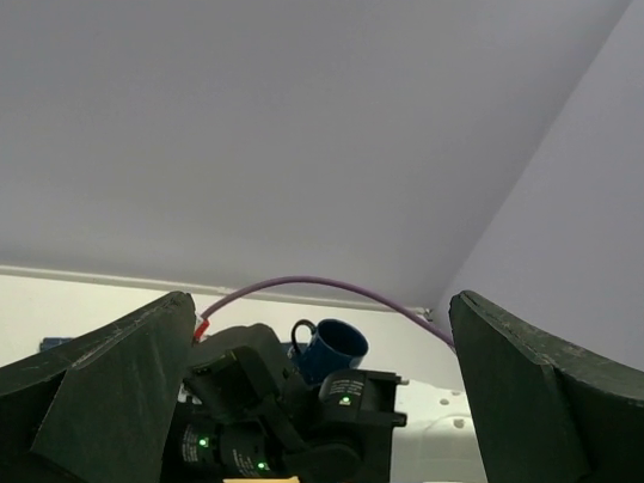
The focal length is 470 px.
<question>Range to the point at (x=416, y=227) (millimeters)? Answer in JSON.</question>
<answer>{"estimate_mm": 980}</answer>
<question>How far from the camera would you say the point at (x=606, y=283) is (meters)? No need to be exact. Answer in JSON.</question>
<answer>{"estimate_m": 0.83}</answer>
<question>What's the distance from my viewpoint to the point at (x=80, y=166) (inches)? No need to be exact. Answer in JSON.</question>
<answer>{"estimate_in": 26}</answer>
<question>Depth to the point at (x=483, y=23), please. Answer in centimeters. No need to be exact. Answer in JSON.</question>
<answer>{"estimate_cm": 76}</answer>
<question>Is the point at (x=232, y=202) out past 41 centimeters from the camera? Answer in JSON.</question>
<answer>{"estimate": true}</answer>
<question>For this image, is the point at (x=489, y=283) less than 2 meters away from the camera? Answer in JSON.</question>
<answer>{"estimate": true}</answer>
